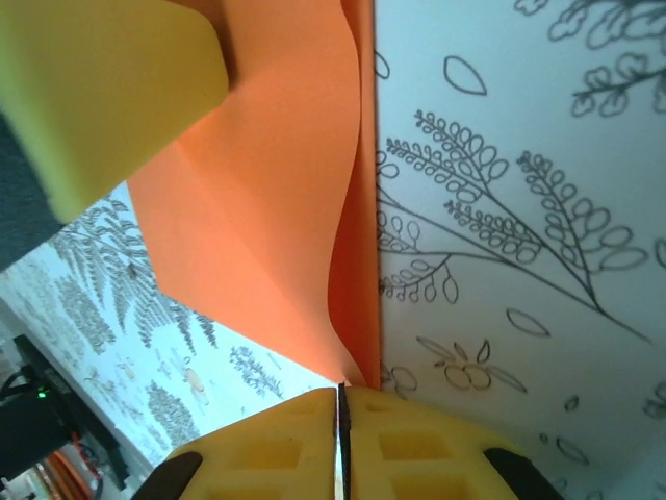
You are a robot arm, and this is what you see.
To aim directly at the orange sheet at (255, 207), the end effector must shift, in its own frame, up.
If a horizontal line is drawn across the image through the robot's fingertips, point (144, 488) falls below it.
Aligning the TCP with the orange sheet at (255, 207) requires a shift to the left.
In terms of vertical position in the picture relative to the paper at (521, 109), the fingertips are further down.
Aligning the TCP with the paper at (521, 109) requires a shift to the right.
